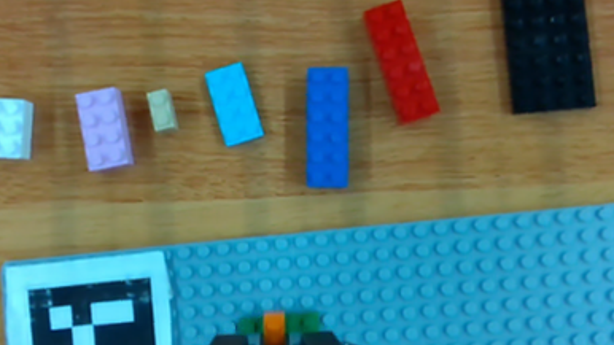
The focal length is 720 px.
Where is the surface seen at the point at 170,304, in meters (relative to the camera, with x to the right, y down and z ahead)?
(-0.055, 0.053, 0.289)

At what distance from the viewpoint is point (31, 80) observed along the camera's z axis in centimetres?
29.9

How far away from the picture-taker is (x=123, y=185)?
296 mm

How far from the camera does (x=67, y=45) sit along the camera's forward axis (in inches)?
11.78

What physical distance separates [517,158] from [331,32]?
0.091m

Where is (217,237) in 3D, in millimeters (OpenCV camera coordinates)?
(-37, 27, 294)

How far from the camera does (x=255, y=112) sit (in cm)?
29.1

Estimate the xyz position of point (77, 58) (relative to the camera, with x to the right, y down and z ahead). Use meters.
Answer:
(-0.097, -0.048, 0.299)

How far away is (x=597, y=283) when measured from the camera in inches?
11.35

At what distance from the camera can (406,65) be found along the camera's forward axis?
28.6 cm

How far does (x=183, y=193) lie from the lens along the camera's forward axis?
29.5 centimetres

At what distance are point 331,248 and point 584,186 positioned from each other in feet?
0.340

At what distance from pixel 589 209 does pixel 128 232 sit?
0.610 feet

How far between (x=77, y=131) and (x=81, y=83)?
0.066 feet

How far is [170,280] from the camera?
0.291 m

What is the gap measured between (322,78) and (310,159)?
0.107 ft

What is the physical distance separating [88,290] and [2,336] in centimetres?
4.2

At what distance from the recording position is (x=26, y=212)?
29.6 cm
